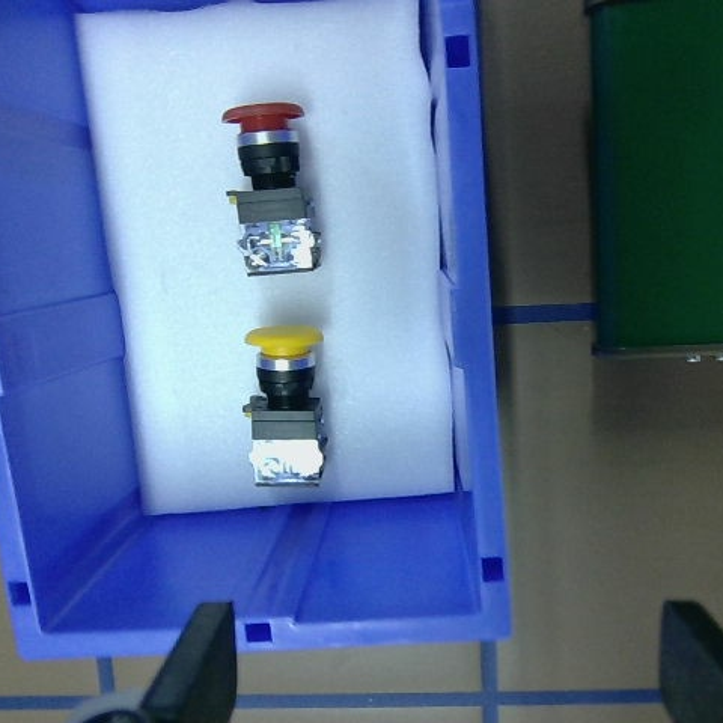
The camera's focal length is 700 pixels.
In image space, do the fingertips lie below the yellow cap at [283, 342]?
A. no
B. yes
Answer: B. yes
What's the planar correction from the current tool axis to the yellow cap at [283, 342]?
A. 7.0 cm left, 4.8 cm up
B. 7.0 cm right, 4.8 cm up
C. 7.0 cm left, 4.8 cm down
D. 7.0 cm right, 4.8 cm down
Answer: A. 7.0 cm left, 4.8 cm up
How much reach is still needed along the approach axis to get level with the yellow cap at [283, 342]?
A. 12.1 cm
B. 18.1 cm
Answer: B. 18.1 cm
